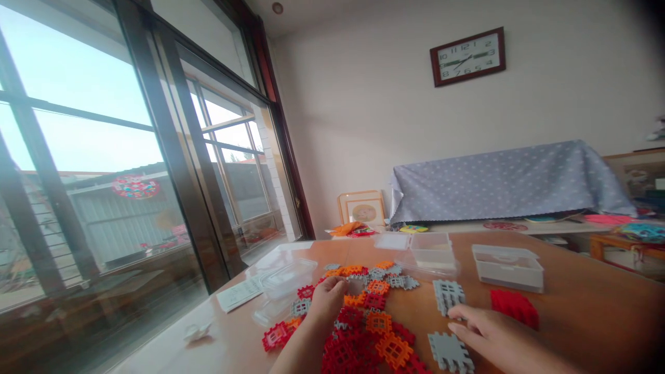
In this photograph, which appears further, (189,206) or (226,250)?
(226,250)

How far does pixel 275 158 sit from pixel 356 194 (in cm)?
96.1

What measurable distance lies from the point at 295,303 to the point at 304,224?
1339 millimetres

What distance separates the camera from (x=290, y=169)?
1.636m

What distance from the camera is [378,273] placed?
557 mm

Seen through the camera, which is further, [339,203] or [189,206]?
[339,203]

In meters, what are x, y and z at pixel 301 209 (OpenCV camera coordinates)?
(-0.341, 0.243, 1.710)

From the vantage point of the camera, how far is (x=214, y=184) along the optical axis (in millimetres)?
863

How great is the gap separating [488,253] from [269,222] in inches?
91.34

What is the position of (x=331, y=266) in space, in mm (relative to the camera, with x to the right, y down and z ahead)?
(-10, 386, 641)

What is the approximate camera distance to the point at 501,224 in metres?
1.423

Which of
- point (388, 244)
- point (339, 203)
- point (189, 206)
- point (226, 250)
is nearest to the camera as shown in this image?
point (388, 244)

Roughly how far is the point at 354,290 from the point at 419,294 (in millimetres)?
213

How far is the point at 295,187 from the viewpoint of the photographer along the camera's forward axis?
5.450ft

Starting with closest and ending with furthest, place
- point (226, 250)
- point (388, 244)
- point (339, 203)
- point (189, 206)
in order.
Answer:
point (388, 244)
point (189, 206)
point (226, 250)
point (339, 203)

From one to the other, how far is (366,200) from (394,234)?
3.878 feet

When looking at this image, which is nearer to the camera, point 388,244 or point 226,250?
point 388,244

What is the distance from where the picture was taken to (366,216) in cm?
182.6

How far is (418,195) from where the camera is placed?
146.2 cm

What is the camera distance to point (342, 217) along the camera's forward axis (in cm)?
186.8

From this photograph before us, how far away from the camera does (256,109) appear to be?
1.583 m

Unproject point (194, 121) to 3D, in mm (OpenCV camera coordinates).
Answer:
(-681, -456, 809)

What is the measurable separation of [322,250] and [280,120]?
5.172 feet
